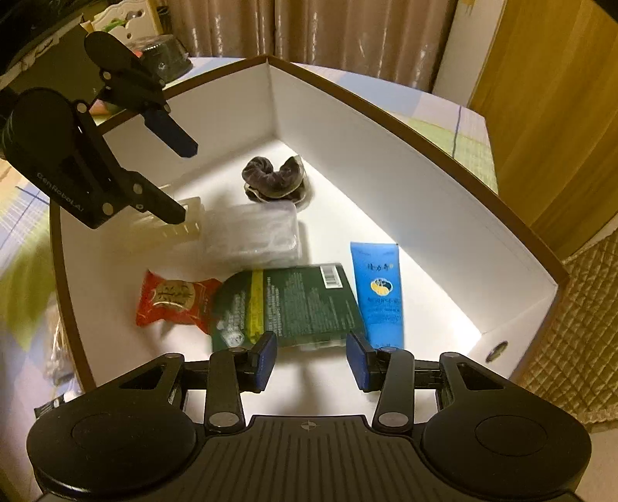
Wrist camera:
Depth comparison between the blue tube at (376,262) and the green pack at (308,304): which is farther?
The blue tube

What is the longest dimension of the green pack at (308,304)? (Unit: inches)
Approx. 4.4 in

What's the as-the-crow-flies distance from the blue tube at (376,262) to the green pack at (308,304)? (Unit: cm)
Approx. 7.7 cm

